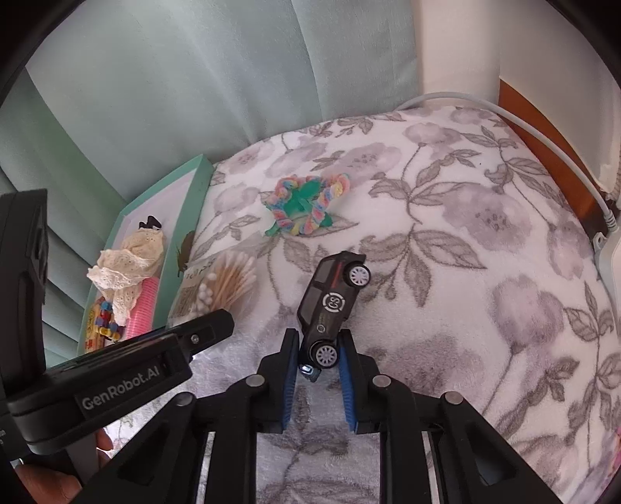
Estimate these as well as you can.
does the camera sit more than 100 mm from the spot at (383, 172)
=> yes
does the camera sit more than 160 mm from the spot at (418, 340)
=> no
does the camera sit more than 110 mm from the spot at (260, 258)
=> yes
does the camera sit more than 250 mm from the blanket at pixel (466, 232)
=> no
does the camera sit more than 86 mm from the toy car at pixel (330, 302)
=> yes
